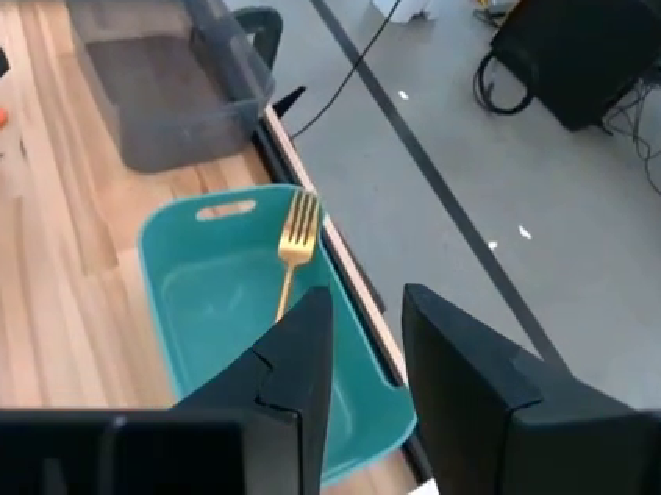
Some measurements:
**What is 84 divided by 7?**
It's 12.

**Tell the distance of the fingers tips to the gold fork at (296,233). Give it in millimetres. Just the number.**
288

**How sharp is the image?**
It is a little soft and low in detail, but the main objects are still clear.

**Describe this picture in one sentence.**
A dark two-fingered gripper is above a teal basket holding a gold fork, on a wooden table with a translucent grey bin nearby and a grey floor beyond its edge.

